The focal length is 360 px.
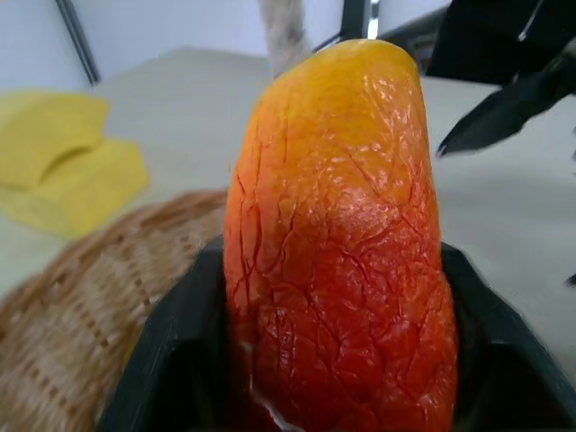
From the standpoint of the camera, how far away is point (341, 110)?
0.066 m

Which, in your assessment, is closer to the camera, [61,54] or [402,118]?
[402,118]

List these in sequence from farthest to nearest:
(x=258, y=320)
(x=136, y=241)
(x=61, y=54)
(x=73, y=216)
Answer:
1. (x=61, y=54)
2. (x=73, y=216)
3. (x=136, y=241)
4. (x=258, y=320)

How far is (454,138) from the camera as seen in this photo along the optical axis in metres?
0.147

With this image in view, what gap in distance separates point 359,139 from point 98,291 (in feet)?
0.635

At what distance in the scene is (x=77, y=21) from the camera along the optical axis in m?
0.800

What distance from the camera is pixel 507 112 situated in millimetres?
143

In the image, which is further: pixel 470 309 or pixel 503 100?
pixel 503 100

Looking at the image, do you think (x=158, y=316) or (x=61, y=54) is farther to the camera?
(x=61, y=54)

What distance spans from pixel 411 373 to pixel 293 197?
0.113 feet

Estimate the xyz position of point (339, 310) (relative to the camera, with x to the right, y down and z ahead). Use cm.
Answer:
(0.8, 1.5, 5.7)

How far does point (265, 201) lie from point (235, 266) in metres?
0.013

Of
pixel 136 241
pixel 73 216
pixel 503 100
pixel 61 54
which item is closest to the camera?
pixel 503 100

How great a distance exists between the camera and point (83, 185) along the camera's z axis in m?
0.318

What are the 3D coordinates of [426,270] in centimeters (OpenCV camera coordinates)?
(2.4, 0.9, 6.1)

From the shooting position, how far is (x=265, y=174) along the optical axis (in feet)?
0.214

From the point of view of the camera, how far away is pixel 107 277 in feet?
0.674

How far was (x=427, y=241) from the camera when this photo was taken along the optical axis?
6.3 centimetres

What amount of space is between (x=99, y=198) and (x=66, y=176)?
3.3 cm

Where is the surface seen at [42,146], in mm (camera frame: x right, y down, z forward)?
(-215, -62, 307)

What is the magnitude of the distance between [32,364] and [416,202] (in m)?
0.196

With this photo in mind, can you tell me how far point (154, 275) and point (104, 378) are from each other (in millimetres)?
65

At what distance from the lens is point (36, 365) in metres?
0.172
